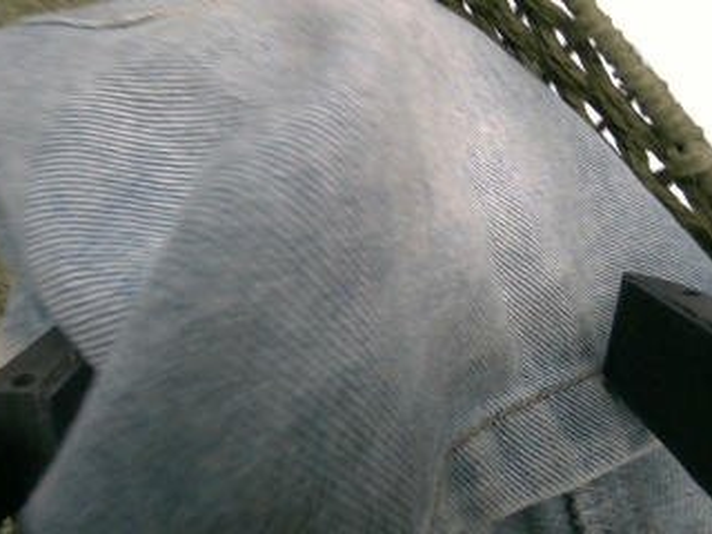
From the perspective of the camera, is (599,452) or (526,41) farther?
(526,41)

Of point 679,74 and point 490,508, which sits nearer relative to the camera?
point 490,508

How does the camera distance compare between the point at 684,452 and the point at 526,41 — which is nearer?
the point at 684,452

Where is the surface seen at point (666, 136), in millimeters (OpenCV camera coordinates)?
(73, -31, 116)

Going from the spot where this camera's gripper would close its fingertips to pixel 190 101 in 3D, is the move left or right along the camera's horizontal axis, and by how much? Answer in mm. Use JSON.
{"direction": "left", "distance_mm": 31}

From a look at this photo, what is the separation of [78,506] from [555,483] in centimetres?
7.3

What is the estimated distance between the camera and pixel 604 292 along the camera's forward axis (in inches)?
3.64

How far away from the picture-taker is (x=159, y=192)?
73 mm

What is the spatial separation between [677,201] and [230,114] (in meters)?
0.11

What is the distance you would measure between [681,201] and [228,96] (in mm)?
111

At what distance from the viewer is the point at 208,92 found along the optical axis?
0.245 feet

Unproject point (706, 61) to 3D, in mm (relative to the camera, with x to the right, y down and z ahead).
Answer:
(147, -87, 208)

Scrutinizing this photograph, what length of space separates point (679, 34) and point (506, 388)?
209 mm

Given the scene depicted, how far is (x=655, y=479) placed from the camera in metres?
0.09

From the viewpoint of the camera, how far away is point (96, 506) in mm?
61

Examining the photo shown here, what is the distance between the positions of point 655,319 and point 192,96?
0.08 metres

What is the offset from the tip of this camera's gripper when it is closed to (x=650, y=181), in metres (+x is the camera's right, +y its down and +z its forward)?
(0.070, -0.029, 0.012)

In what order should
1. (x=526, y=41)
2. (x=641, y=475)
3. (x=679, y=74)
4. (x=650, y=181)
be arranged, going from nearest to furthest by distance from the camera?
(x=641, y=475) < (x=650, y=181) < (x=526, y=41) < (x=679, y=74)

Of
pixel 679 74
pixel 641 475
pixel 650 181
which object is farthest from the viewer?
pixel 679 74

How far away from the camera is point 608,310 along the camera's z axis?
0.09 metres

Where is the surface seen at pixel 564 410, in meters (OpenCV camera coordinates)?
(0.036, 0.025, 0.085)

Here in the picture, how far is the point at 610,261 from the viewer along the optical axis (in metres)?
0.09

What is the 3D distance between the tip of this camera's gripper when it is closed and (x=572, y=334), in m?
0.04

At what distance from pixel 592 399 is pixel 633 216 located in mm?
36

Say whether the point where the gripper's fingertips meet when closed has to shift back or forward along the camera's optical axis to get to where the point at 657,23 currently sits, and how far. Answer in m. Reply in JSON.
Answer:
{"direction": "forward", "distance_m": 0.099}

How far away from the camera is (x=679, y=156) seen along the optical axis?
114 millimetres

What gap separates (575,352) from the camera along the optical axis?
3.50 inches
